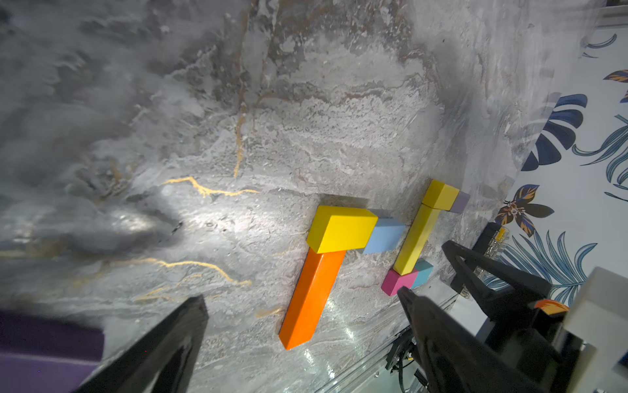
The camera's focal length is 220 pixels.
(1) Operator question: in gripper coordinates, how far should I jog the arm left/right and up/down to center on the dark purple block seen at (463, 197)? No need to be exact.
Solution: 0.22m to the right; 0.07m down
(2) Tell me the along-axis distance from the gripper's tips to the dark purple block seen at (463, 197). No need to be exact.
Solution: 0.21m
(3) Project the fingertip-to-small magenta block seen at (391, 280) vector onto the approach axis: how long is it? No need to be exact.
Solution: 0.14m
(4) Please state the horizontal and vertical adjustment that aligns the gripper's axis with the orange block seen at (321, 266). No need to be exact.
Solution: 0.01m to the right; 0.04m down
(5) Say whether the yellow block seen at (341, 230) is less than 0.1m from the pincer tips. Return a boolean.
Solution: true
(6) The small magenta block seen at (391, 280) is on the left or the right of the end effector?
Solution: right
